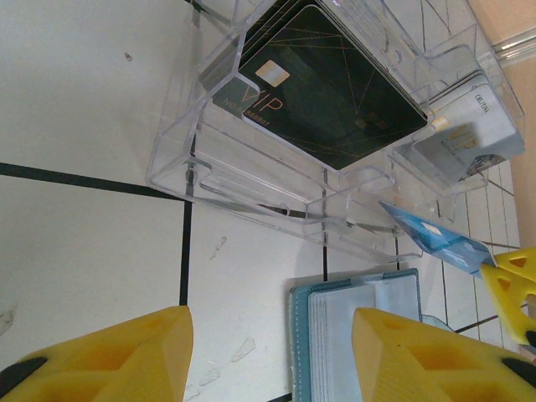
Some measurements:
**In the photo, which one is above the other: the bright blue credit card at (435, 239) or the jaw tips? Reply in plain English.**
In the photo, the bright blue credit card at (435, 239) is above the jaw tips.

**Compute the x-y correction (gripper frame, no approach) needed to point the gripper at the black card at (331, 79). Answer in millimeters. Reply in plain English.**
Aligning the claw with the black card at (331, 79) in the gripper frame takes 24 millimetres to the right and 58 millimetres up.

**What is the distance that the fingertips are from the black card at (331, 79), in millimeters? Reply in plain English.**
It measures 95 millimetres.

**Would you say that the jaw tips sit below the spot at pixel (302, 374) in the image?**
No.

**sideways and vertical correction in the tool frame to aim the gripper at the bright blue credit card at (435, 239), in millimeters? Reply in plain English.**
Shift 90 millimetres to the right and 25 millimetres down.

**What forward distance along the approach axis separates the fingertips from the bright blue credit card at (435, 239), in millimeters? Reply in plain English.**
Close to 83 millimetres.

